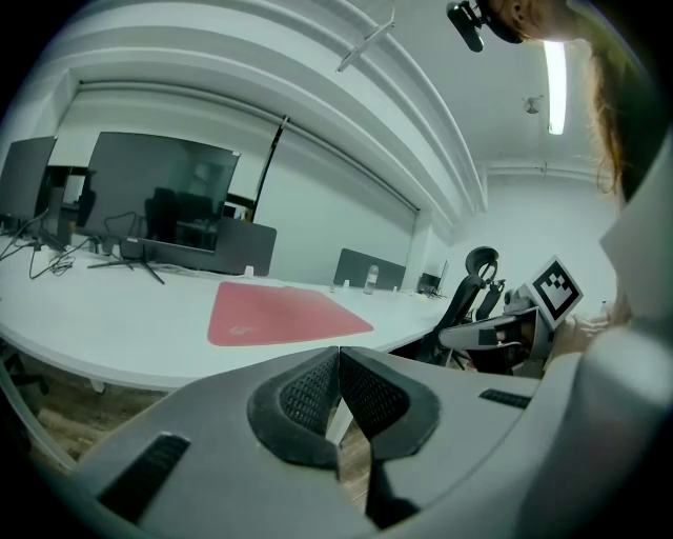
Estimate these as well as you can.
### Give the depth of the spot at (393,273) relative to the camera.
53.2 in or so.

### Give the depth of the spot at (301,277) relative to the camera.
45.5 in or so.

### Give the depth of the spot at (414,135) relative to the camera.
45.8 in or so.

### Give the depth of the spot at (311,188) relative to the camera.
42.3 in or so.

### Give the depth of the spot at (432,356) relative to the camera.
28.2 in or so.

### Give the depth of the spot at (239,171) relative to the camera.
30.7 in or so.

